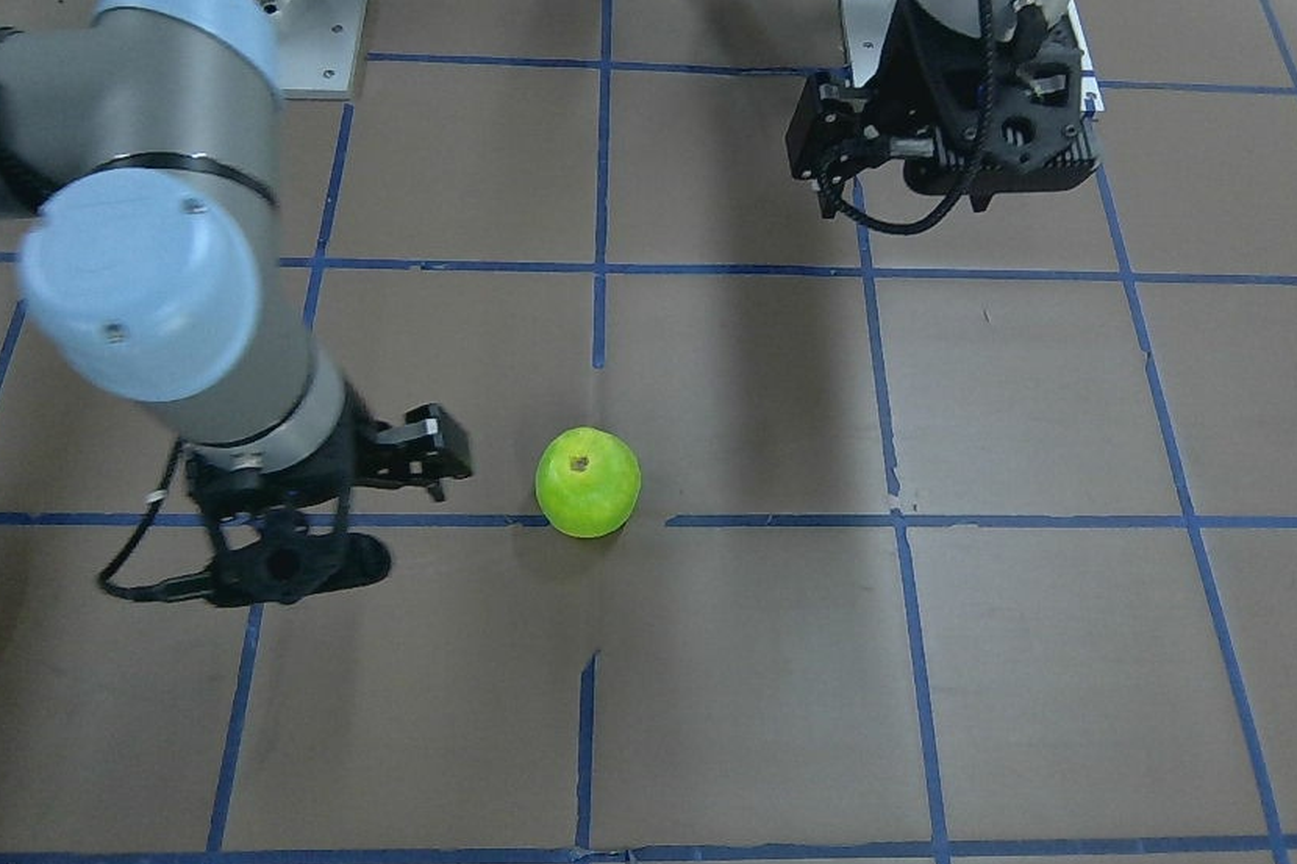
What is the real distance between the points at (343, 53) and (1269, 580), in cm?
95.2
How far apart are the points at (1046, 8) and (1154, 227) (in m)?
0.63
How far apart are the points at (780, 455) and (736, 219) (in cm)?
23.6
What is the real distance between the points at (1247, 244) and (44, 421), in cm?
106.2
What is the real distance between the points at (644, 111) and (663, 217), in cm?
13.4
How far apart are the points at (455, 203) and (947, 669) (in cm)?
58.0
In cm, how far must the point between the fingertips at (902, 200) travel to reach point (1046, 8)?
19.5
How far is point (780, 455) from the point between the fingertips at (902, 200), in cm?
29.5
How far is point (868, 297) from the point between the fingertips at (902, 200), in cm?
32.1
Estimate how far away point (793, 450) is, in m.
0.89
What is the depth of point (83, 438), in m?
0.87
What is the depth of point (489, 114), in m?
1.05
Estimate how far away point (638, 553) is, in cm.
83.8
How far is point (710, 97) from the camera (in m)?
1.08
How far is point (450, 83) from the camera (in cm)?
107.3
